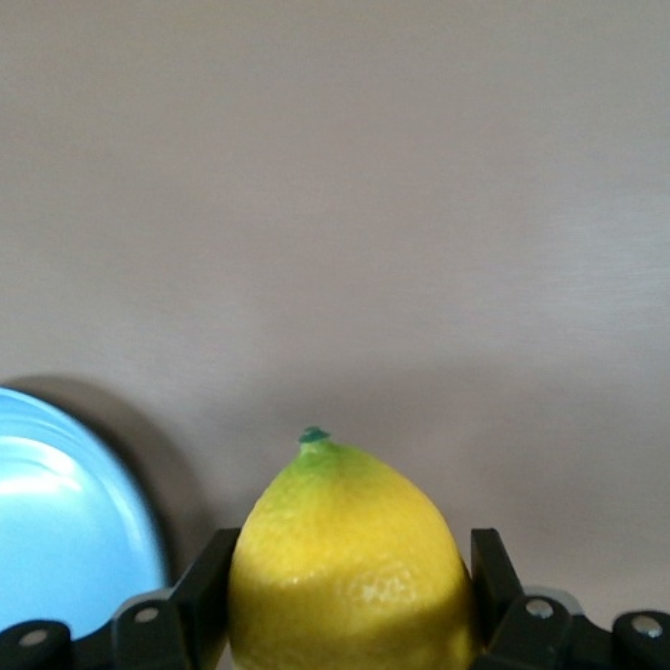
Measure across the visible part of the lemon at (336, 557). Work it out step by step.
Actual size: about 5.5 cm
Edges: (234, 557), (460, 557)
Apparent size = 460 - 234 = 226 px
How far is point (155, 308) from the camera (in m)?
0.268
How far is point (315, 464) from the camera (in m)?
0.143
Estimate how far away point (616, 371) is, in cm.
23.8
